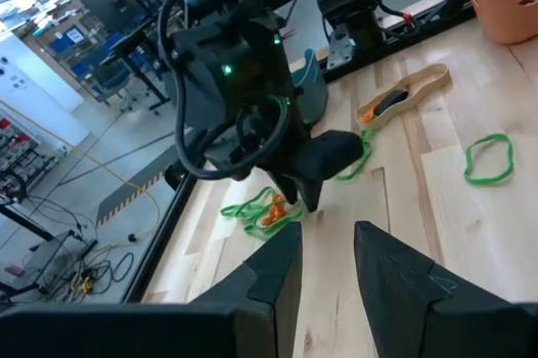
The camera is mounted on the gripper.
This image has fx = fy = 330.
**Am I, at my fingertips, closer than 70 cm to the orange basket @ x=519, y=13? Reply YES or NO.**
YES

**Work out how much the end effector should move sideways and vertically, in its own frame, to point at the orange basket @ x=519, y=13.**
right: 25.6 cm, up: 10.6 cm

